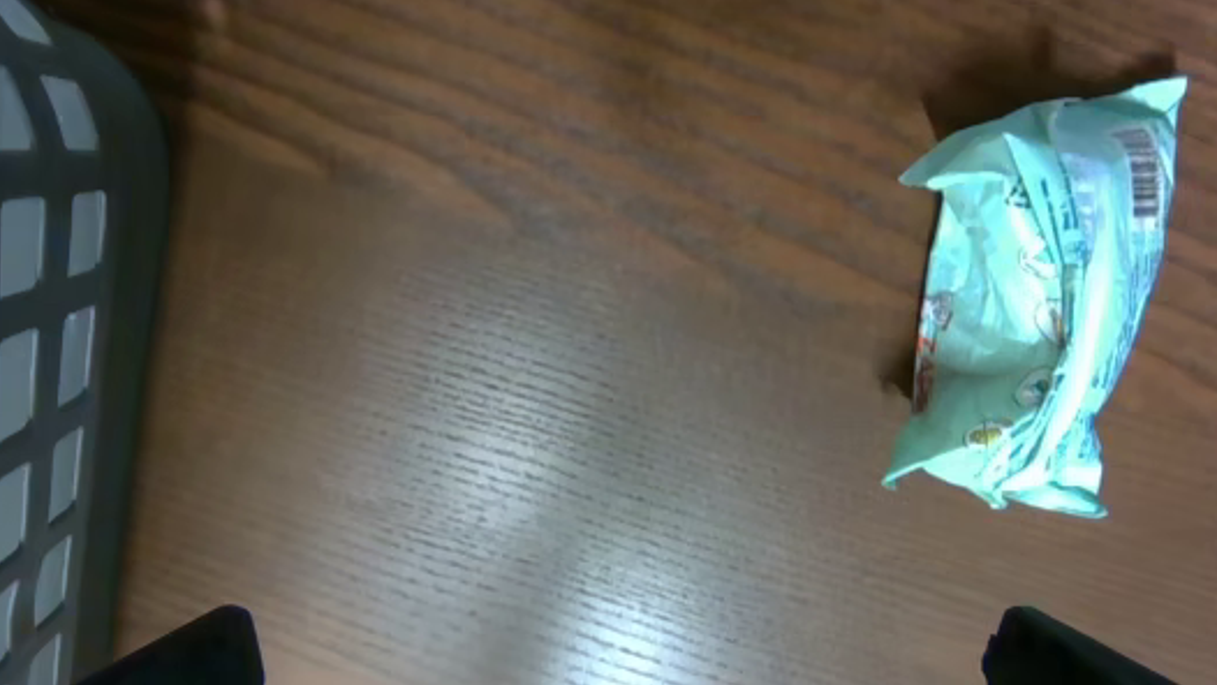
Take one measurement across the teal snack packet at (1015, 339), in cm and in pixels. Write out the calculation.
Actual size ≈ 11.1 cm
Endpoints: (994, 505), (1047, 103)
Apparent size = sqrt((1047 - 994)^2 + (505 - 103)^2) = 405 px
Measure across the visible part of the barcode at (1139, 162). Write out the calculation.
Actual size ≈ 2.4 cm
Endpoints: (1132, 129), (1153, 219)
Apparent size = sqrt((1153 - 1132)^2 + (219 - 129)^2) = 92 px
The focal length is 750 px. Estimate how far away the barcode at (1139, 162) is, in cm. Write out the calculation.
Distance = focal length * actual size / apparent size = 750 * 2.4 / 92 = 19.6 cm
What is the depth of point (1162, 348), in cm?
23.2
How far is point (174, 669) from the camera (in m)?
0.082
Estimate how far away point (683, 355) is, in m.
0.242
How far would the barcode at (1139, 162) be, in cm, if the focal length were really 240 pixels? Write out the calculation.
Distance = focal length * actual size / apparent size = 240 * 2.4 / 92 = 6.3 cm
